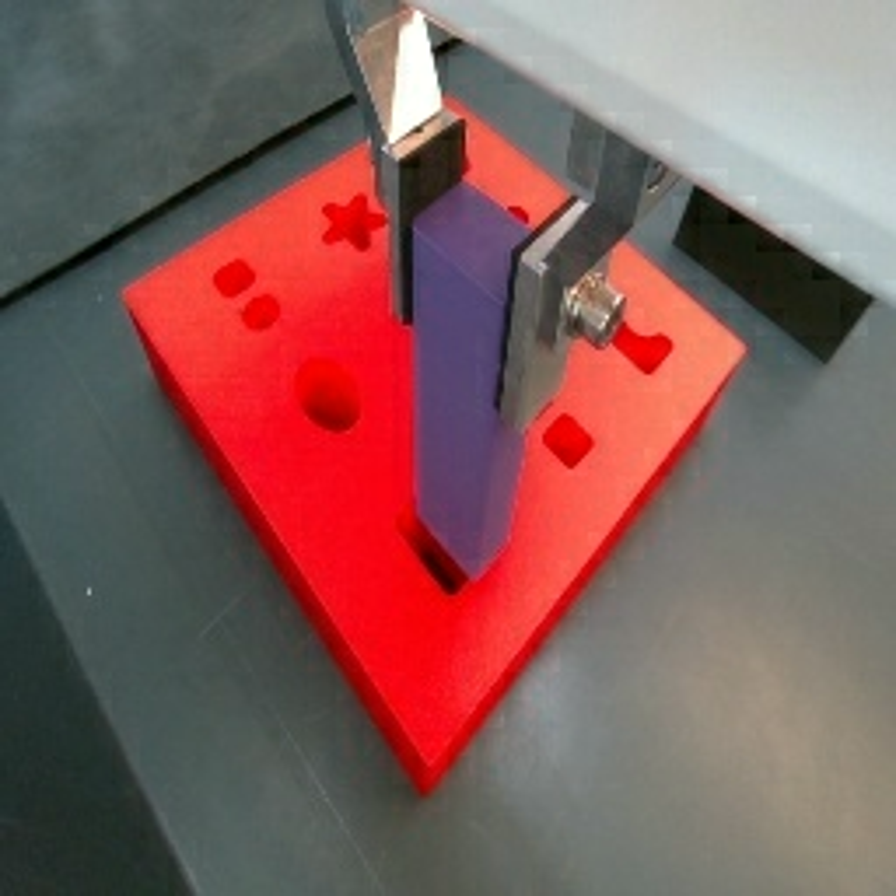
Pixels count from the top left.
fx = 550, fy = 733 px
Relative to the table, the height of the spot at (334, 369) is 4.5 cm.
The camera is 24.6 cm above the table.
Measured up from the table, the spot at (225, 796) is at 0.0 cm.
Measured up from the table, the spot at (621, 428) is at 4.9 cm.
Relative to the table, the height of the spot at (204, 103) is 3.2 cm.
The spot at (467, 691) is 4.8 cm above the table.
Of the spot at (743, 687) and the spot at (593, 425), the spot at (593, 425) is higher.
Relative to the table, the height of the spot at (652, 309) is 4.9 cm.
